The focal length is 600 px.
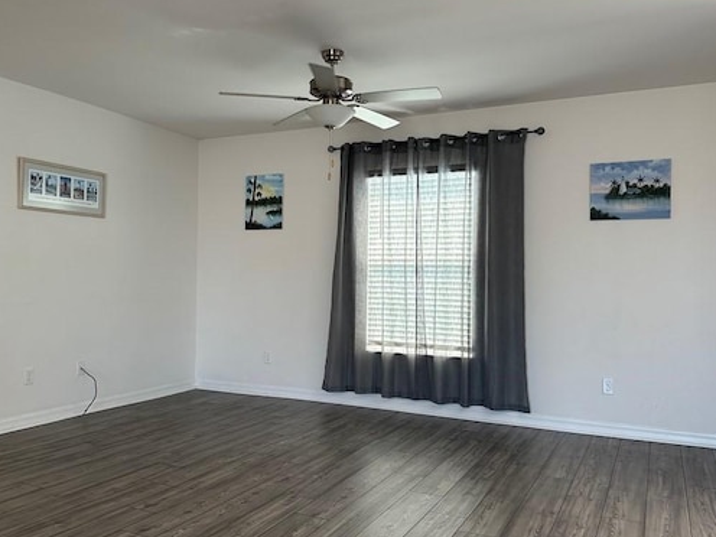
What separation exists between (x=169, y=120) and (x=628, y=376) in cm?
449

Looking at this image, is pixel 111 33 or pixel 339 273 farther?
pixel 339 273

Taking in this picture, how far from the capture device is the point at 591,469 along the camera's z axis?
12.8ft

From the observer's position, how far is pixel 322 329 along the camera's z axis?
19.0 feet

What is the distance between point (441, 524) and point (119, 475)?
1903 millimetres

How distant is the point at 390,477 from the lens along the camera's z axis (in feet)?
12.0

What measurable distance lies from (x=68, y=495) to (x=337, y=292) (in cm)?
291

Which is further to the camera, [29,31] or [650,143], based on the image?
[650,143]

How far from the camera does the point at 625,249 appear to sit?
15.6 ft

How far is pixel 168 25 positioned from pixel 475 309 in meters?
3.16

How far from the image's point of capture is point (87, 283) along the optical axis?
5043 millimetres

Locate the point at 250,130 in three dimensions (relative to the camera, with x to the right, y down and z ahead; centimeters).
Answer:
(-107, -137, 594)

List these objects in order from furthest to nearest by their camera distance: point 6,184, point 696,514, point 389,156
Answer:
point 389,156
point 6,184
point 696,514

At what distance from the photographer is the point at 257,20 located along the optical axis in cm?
331

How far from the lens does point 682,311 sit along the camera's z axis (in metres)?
4.59

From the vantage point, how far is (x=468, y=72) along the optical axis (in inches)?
167

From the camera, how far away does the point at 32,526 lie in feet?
9.02

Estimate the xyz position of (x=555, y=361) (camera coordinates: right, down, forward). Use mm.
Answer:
(1571, 746, 4919)

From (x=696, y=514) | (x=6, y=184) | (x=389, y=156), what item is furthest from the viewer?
(x=389, y=156)

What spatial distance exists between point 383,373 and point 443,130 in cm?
220

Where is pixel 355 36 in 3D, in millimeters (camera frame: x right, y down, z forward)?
(-16, -1371, 3566)

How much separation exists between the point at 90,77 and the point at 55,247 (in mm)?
1409
